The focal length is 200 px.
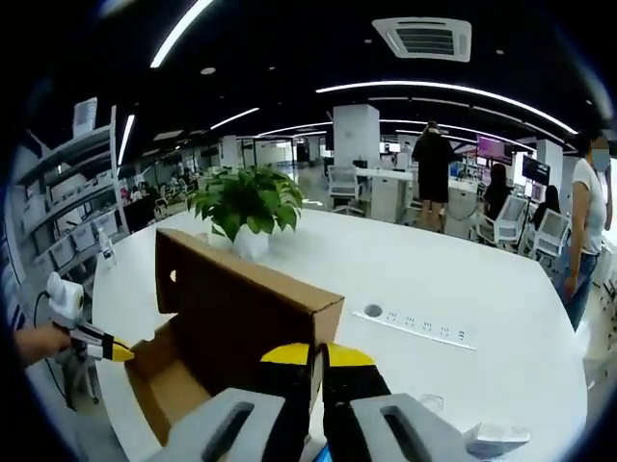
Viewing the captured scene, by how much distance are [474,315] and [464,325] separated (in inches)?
2.25

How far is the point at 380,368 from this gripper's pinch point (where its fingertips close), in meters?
0.252

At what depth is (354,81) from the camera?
290.4 cm

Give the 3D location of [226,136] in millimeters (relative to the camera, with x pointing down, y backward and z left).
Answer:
(-3422, -5131, 2795)

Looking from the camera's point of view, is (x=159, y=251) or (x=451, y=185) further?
(x=451, y=185)

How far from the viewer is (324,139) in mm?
5276

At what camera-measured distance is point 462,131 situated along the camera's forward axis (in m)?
4.140

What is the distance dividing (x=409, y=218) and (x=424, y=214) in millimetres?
472

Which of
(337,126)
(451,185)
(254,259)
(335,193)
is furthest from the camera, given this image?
(337,126)

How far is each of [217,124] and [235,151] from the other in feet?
3.568

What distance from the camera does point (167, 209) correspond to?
3.977m

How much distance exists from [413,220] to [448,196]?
74.0 centimetres

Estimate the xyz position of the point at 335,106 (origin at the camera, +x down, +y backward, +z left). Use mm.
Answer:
(-3935, -4676, -496)

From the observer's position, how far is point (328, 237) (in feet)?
2.649

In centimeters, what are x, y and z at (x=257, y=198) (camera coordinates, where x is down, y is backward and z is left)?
(-14.2, -56.6, 17.3)

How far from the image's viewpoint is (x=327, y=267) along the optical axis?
0.611 meters

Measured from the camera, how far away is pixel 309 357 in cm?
8.8

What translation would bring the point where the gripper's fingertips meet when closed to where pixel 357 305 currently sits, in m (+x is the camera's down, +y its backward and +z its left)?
(0.079, -0.324, -0.081)

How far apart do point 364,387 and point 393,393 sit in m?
0.279

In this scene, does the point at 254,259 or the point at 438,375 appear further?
the point at 254,259

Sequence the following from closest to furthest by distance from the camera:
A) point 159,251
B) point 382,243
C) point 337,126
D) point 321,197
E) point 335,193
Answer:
point 159,251, point 382,243, point 335,193, point 321,197, point 337,126

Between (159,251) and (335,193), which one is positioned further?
(335,193)

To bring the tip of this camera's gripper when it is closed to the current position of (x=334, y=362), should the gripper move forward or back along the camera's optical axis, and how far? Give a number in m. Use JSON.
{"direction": "back", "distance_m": 0.042}

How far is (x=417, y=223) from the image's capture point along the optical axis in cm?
265.9

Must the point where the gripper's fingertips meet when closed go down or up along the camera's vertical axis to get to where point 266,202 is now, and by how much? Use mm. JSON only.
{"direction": "up", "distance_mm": 181}

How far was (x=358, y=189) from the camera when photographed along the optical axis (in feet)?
10.182

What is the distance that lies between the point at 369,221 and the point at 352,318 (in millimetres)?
636
